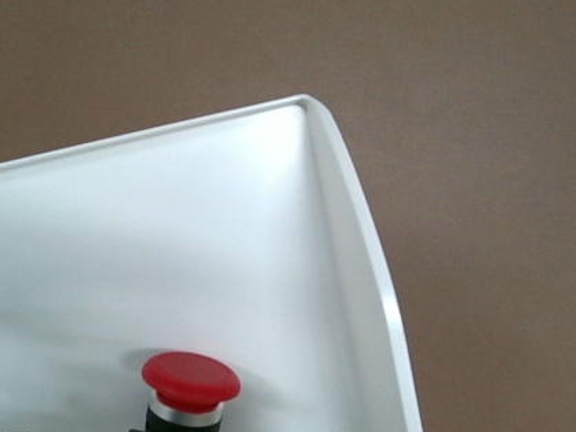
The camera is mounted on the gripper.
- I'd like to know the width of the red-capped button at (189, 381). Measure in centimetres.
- 3.8 cm
